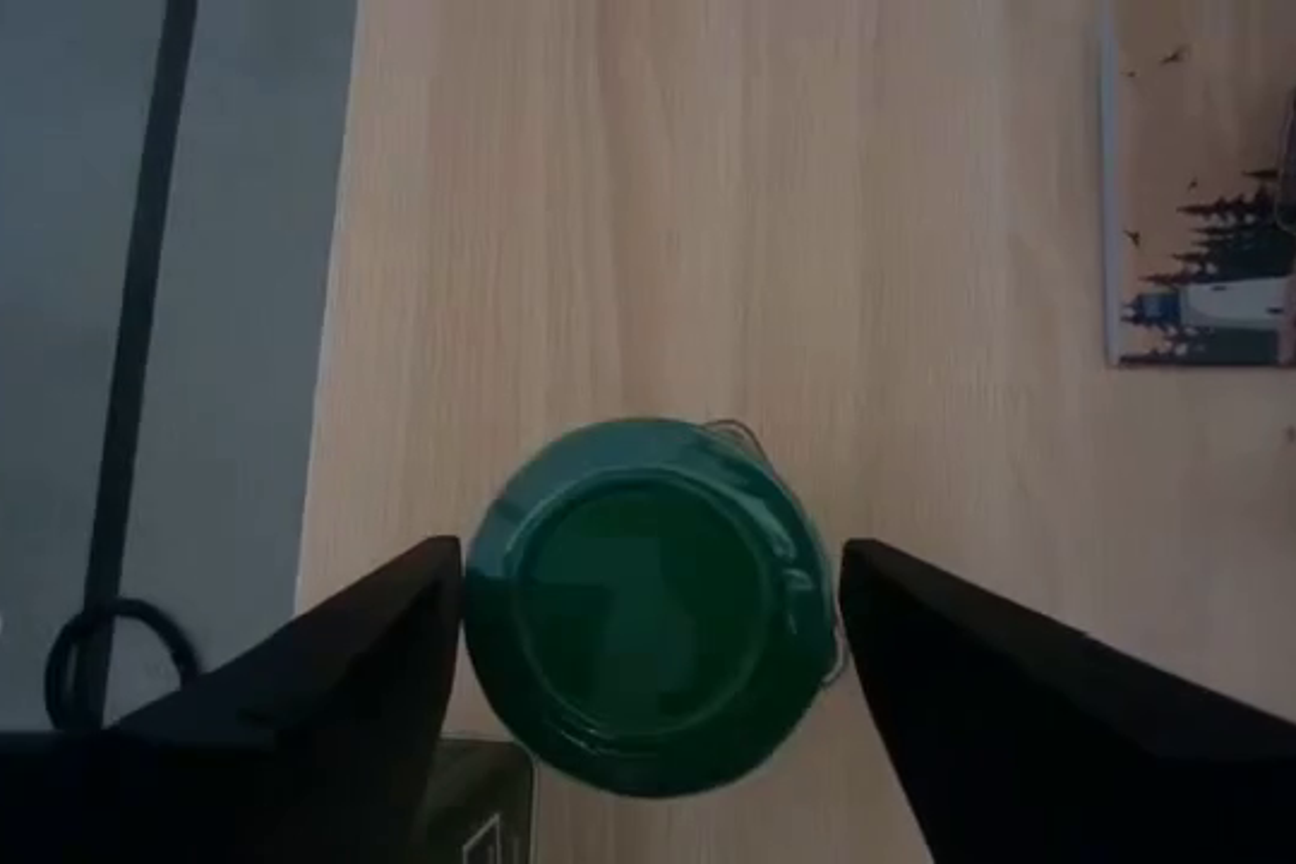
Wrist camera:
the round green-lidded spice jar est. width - 5 cm
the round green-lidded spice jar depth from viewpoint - 10 cm
